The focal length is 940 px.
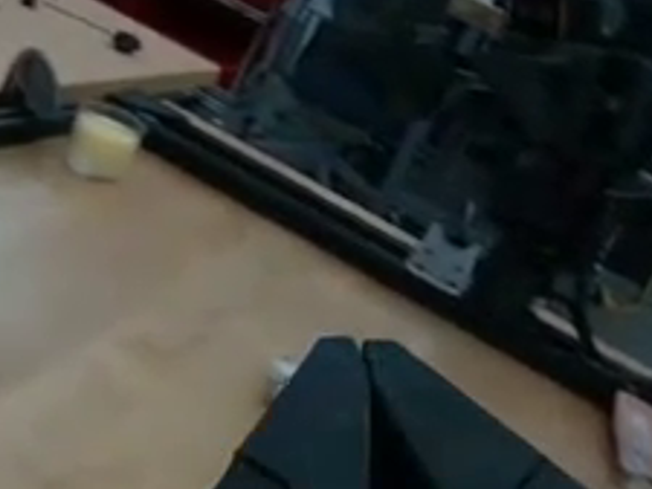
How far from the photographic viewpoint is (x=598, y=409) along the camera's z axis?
28.44 inches

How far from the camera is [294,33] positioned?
10.946 ft

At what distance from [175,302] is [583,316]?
1.163 feet

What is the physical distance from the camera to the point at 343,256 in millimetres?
753

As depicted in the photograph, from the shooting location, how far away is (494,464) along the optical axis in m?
0.075

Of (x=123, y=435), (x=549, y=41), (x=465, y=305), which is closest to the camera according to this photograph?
(x=123, y=435)

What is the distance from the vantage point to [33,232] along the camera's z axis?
0.544 meters

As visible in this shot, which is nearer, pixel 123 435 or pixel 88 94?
pixel 123 435

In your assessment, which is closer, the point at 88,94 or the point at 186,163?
the point at 186,163

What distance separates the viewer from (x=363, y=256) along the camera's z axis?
2.462 ft

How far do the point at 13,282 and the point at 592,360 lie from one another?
46.1cm

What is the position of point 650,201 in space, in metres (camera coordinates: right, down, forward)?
(0.291, -0.040, 0.862)

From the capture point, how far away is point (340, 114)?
341.9cm

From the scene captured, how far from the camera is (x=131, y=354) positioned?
476 mm

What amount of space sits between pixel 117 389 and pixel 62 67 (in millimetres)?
499

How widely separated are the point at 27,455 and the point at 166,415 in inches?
3.31

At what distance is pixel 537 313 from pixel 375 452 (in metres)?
0.705

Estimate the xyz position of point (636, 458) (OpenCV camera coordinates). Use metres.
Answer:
(0.200, 0.139, 0.623)

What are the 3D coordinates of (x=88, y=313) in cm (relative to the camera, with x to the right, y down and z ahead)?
(-12.6, 3.7, 49.1)

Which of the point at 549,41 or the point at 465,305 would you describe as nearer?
the point at 549,41

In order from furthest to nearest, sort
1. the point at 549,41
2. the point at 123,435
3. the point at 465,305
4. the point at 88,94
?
the point at 88,94, the point at 465,305, the point at 549,41, the point at 123,435

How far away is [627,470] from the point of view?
623 mm

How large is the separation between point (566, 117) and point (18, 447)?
37.2 cm
